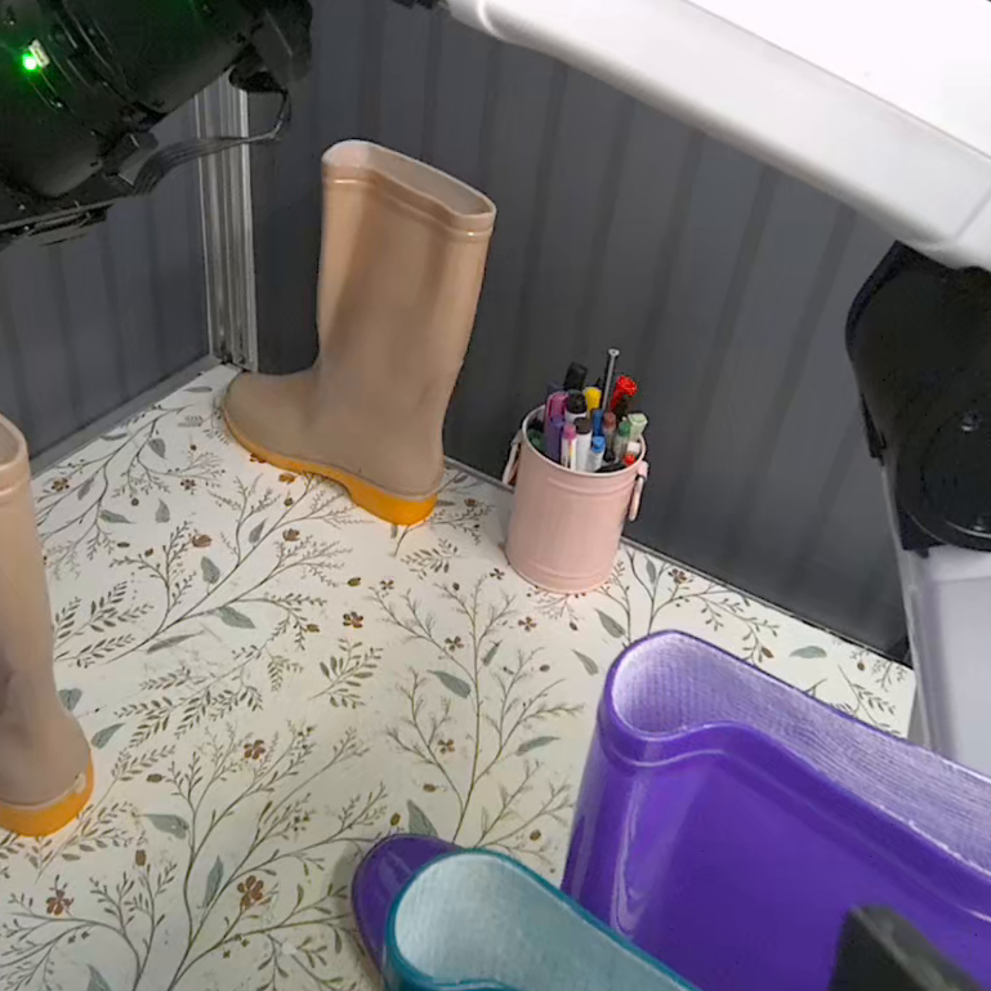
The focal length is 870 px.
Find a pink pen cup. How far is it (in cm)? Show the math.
Pixel: (572, 512)
Opposite edges: (513, 487), (621, 531)
Apparent size = √((621 − 513)² + (531 − 487)²) = 117 px
True size ≈ 9.0 cm
Distance = focal length × true size ÷ apparent size = 870 × 9.0 ÷ 117 = 66.9 cm
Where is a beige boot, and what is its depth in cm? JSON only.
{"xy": [340, 420], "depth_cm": 74.8}
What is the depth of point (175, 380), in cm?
90.5
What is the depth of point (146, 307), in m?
0.883
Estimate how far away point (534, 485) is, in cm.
66.9
